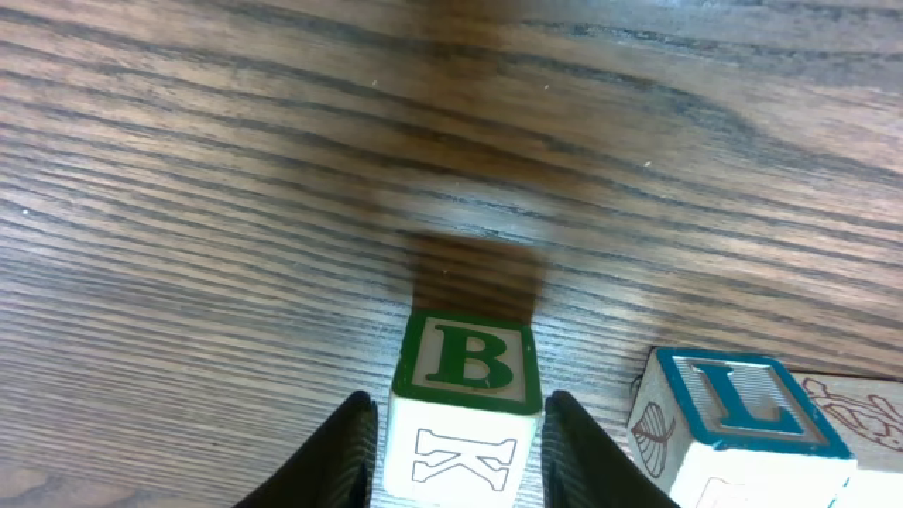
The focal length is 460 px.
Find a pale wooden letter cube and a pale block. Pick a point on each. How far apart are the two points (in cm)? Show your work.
Pale wooden letter cube: at (466, 400), depth ~ 8.4 cm
Pale block: at (861, 402), depth ~ 10.2 cm
Difference across the image ~ 9.0 cm
Depth difference = 10.2 - 8.4 = 1.8 cm
Total distance = sqrt(difference across the image**2 + depth difference**2) = sqrt(9.0**2 + 1.8**2) = 9.2 cm
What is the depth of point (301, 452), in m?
0.068
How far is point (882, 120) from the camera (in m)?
0.084
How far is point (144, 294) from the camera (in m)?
0.118
